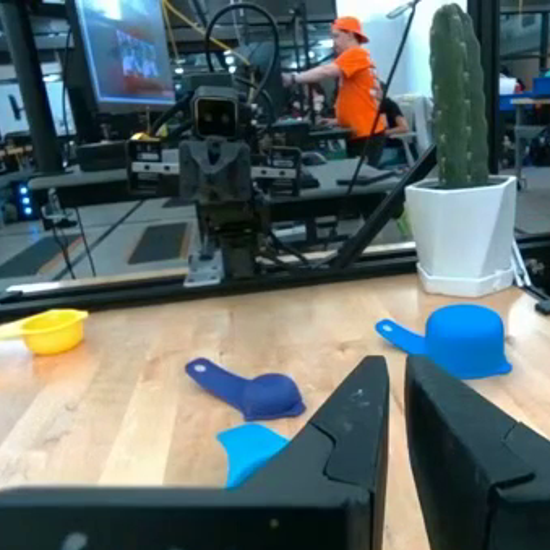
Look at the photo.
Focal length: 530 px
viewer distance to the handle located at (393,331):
22 inches
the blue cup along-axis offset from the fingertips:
13 inches
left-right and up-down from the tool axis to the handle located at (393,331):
1 inch to the right, 7 inches down
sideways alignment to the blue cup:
4 inches to the right
